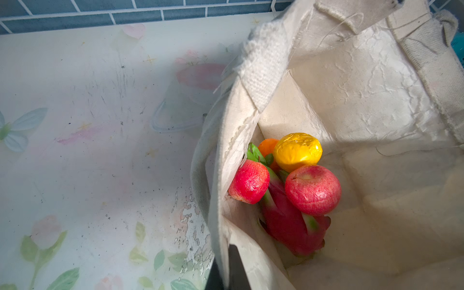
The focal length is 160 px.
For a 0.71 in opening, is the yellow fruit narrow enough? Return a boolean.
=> false
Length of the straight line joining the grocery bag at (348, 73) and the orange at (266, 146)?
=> 5.3 in
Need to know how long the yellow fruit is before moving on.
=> 2.4 in
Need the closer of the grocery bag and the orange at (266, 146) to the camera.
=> the grocery bag
